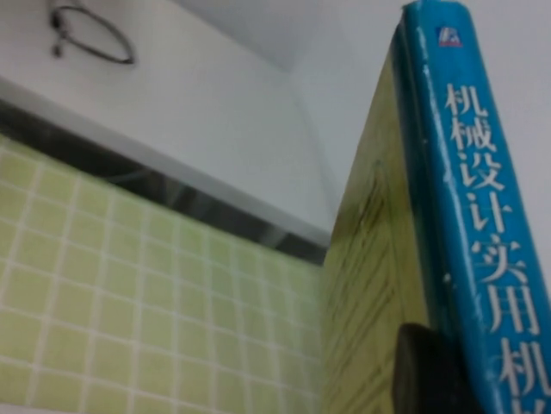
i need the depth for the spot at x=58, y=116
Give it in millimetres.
approximately 620 millimetres
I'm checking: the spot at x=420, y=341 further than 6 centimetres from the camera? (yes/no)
yes
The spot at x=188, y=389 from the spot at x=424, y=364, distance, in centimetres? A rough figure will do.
approximately 46 centimetres
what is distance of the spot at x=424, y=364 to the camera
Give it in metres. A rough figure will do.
approximately 0.09 metres
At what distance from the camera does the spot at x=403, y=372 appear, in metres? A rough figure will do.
approximately 0.10 metres
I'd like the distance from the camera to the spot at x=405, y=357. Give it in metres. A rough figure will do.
approximately 0.10 metres
